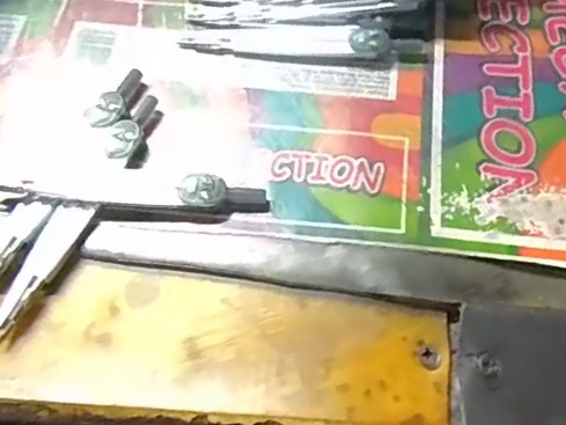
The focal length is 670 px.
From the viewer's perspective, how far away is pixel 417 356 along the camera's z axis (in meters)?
0.244

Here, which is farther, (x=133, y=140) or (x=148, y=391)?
(x=133, y=140)

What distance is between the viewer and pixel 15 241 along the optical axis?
26.7cm

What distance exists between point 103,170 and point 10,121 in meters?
0.054

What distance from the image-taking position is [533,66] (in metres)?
0.301

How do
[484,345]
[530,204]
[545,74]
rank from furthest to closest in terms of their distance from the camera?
[545,74]
[530,204]
[484,345]

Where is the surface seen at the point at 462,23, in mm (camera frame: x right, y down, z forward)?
(88, -92, 314)

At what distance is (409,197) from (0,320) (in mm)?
159

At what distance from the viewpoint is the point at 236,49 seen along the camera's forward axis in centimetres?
30.9

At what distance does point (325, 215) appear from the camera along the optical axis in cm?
26.8

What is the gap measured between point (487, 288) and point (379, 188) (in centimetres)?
6.0

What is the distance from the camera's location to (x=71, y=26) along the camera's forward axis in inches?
12.81

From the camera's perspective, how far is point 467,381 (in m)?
0.229

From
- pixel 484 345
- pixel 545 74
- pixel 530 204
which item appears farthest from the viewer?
pixel 545 74

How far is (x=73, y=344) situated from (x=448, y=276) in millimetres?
140

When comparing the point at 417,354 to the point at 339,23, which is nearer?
the point at 417,354

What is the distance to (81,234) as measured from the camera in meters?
0.270

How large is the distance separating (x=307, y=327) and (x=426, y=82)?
0.126 meters

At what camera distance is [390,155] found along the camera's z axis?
28.1 centimetres

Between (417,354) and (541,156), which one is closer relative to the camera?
(417,354)

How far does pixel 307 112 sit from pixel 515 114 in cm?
9.4

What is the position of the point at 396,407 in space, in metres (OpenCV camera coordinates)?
(0.041, 0.068, 0.237)

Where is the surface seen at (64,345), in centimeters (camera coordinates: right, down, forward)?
(-7.7, 4.7, 25.2)
